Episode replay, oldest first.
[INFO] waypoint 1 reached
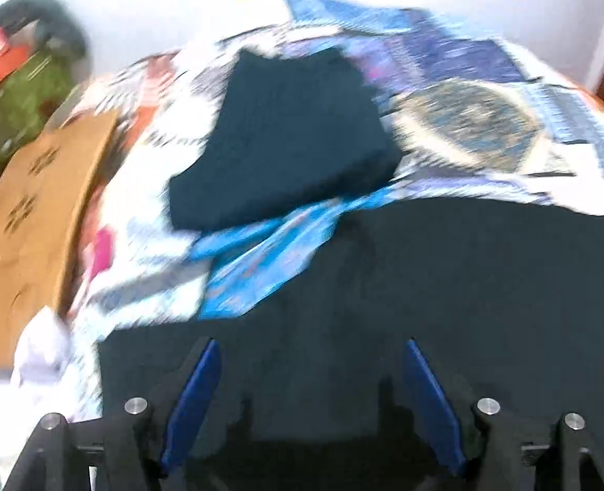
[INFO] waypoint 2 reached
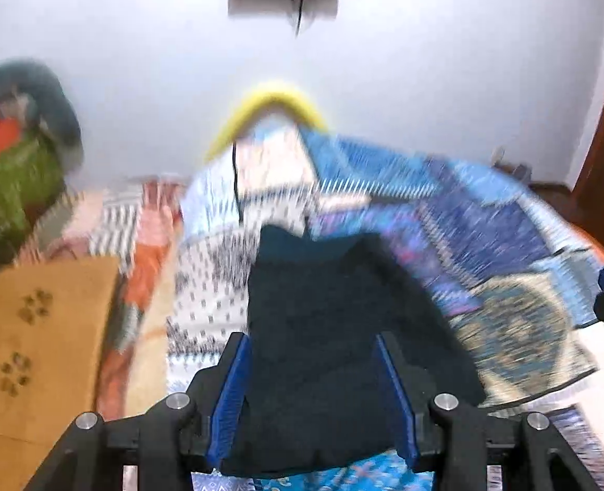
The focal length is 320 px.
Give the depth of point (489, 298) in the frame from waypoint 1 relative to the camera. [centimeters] From the look of it, point (489, 298) in the frame from waypoint 1 is 15.8 centimeters from the camera.
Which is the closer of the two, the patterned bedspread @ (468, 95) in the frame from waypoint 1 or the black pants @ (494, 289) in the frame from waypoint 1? The patterned bedspread @ (468, 95) in the frame from waypoint 1 and the black pants @ (494, 289) in the frame from waypoint 1 differ in depth, and the closer of them is the black pants.
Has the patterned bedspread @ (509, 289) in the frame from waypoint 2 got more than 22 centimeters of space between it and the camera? Yes.
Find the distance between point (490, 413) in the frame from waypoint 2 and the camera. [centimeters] From the look of it, point (490, 413) in the frame from waypoint 2 is 24.1 centimeters from the camera.
